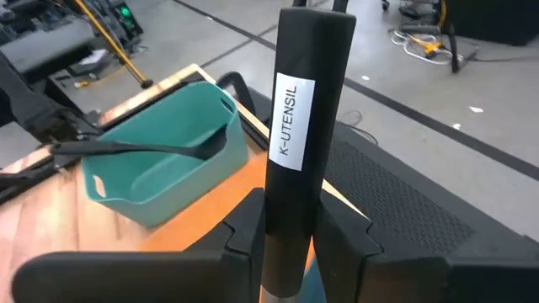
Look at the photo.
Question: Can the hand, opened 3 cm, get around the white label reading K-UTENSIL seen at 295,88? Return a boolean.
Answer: true

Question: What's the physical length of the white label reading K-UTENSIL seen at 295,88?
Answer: I'd say 2.7 cm.

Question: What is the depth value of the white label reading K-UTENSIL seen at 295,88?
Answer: 7.7 cm or so.

